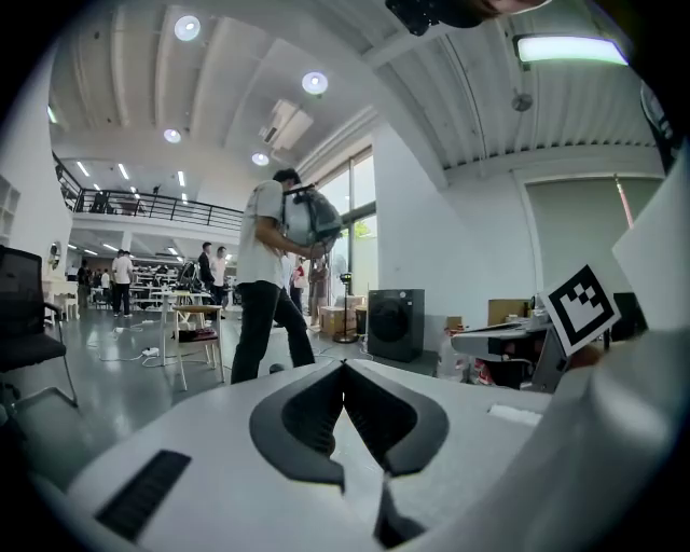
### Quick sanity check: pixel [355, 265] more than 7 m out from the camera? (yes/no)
No.

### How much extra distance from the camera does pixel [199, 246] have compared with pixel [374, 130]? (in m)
Taking pixel [374, 130] as the reference, pixel [199, 246] is farther away by 1.40 m.

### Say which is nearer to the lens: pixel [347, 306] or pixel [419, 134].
For pixel [347, 306] versus pixel [419, 134], closer to the camera is pixel [419, 134].

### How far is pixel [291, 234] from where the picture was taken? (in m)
The camera depth at pixel [291, 234] is 0.79 m.

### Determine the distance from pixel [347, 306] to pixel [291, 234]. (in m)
The straight-line distance between pixel [347, 306] and pixel [291, 234] is 2.33 m.

